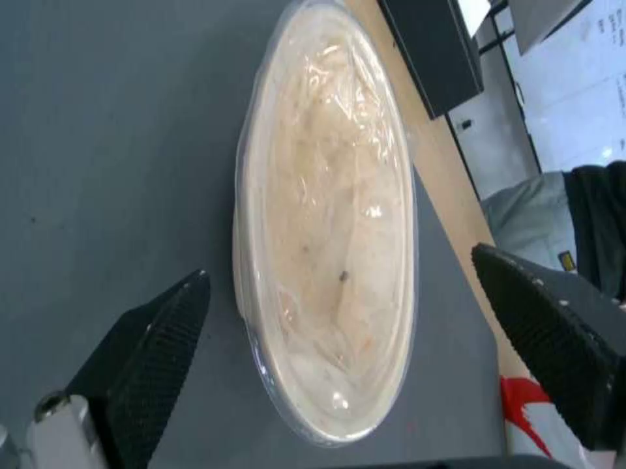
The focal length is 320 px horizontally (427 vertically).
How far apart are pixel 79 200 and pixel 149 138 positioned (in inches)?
1.53

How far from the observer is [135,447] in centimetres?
7.7

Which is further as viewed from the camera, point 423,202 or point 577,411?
point 423,202

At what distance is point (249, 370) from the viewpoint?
16.7 cm

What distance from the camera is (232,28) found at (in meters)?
0.209

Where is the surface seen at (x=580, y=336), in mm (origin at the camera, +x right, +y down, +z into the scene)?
(61, 17, 70)

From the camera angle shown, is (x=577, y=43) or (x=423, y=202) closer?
(x=423, y=202)

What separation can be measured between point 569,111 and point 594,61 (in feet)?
0.810

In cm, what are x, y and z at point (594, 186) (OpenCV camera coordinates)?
(86.1, -11.9, 94.5)

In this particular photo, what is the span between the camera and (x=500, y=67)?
87.59 inches

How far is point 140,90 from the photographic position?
150 mm

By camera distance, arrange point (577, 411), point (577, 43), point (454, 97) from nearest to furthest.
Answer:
1. point (577, 411)
2. point (454, 97)
3. point (577, 43)

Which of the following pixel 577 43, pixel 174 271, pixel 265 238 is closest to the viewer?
pixel 265 238

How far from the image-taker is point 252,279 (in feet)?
0.365

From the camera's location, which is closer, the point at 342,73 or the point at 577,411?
the point at 577,411

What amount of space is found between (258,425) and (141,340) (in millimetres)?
99

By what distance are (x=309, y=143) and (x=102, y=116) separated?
0.374 ft

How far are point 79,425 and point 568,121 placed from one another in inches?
109.28

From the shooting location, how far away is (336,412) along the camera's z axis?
5.45 inches

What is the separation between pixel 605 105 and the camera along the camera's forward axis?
6.456ft

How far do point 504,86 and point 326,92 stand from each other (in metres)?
2.601

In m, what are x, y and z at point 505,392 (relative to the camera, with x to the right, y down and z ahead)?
(0.346, 0.205, 0.555)

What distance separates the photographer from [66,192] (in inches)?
4.69
